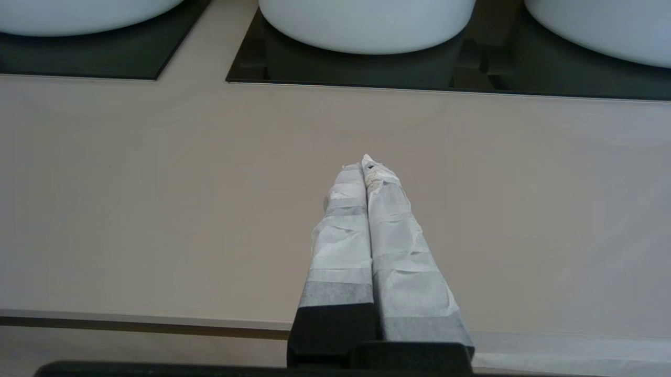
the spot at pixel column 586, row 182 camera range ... 29.4 centimeters
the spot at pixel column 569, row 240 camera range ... 25.9 centimeters
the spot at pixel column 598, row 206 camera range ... 27.8 centimeters
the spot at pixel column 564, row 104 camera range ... 35.6 centimeters
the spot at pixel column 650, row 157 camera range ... 31.0 centimeters
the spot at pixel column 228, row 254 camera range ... 25.2 centimeters
